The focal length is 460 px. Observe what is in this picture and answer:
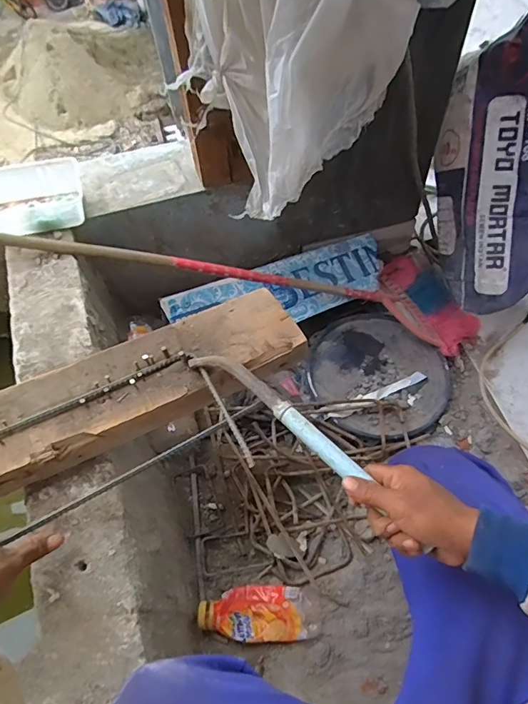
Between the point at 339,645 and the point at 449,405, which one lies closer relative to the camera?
the point at 339,645

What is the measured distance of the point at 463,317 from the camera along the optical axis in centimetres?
94.7

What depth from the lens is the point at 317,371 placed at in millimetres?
926

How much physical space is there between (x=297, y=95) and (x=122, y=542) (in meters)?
0.528

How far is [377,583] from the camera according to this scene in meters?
0.738

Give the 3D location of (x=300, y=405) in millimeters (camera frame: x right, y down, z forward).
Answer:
(72, 104, 880)

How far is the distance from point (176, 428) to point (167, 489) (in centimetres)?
11.2

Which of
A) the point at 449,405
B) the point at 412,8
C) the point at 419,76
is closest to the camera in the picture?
the point at 412,8

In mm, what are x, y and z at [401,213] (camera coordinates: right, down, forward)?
(303, -301, 989)

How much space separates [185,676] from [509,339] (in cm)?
86.9

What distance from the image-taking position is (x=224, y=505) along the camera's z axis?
82.9 cm

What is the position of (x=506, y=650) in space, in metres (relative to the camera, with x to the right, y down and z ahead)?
(0.237, 0.291, 0.411)

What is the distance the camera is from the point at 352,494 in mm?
442

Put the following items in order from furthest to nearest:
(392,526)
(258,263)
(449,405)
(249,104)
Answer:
1. (258,263)
2. (449,405)
3. (249,104)
4. (392,526)

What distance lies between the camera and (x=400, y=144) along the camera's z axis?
845 millimetres

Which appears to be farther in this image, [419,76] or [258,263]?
[258,263]

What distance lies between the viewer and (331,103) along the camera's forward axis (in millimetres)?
523

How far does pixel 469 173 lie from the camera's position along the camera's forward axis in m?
0.784

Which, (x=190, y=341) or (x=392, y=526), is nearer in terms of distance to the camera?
(x=392, y=526)

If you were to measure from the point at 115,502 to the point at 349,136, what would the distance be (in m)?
0.525

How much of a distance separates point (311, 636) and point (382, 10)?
79.8 cm

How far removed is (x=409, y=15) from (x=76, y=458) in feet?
2.004

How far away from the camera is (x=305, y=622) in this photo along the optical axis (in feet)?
2.210
